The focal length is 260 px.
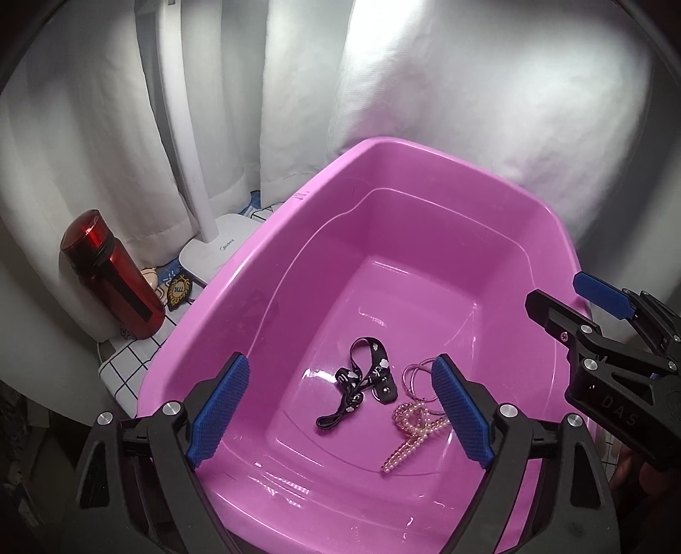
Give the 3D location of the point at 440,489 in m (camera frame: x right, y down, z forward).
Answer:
(0.107, 0.217, 0.202)

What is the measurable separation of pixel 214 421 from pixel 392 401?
0.781 ft

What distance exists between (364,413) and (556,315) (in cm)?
22.1

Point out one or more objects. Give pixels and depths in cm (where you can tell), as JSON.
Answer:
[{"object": "white grid-pattern cloth", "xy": [127, 366], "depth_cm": 24.9}, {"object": "pink plastic tub", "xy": [238, 293], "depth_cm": 14.1}, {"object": "black printed strap choker", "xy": [362, 381], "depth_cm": 28.0}, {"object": "pearl hair clip", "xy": [413, 431], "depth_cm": 24.2}, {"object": "red metallic bottle", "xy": [114, 277]}]

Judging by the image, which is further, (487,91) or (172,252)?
(172,252)

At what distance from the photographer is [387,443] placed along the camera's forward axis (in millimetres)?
243

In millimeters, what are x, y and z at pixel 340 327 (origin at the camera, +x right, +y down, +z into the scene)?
(0, 52, 324)

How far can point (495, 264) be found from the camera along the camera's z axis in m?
0.304

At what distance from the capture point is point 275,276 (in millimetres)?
177

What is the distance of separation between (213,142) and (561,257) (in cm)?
44.9

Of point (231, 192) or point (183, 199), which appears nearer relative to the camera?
point (183, 199)

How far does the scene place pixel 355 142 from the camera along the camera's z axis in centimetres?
25.4

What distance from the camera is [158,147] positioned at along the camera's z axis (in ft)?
0.748

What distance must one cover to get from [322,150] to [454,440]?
45.5 centimetres

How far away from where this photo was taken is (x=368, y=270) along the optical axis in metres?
0.378

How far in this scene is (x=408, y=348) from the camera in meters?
0.313

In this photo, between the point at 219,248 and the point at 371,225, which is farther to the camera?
the point at 219,248

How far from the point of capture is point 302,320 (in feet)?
0.823
